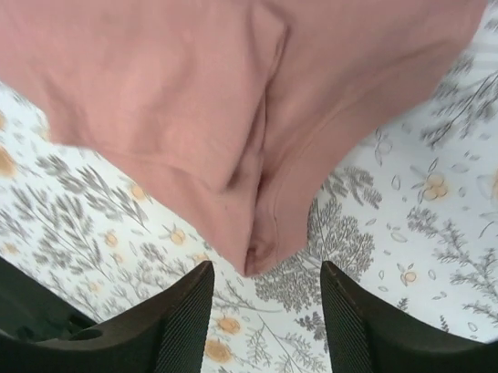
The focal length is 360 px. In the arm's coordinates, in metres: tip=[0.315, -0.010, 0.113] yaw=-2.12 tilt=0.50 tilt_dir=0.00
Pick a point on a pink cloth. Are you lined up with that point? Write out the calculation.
Pink cloth: at (227, 104)
Going straight down, the gripper lands at: (307, 191)
Offset right in the picture ≈ -0.047 m
Offset up in the picture ≈ 0.053 m
Picture right, in the arm's axes = (cos(yaw), sin(yaw)) = (cos(-2.12), sin(-2.12)) = (-0.522, -0.853)
Picture up, in the arm's axes = (-sin(yaw), cos(yaw)) = (0.853, -0.522)
Move = offset right × picture right + offset up × picture up = -0.047 × (-0.522, -0.853) + 0.053 × (0.853, -0.522) = (0.070, 0.012) m
Target = tip + move = (0.315, -0.010) + (0.070, 0.012) = (0.385, 0.002) m
Distance to move = √(0.070² + 0.012²) = 0.071 m
Lined up (within 0.02 m)? 0.071 ≥ 0.02, so no
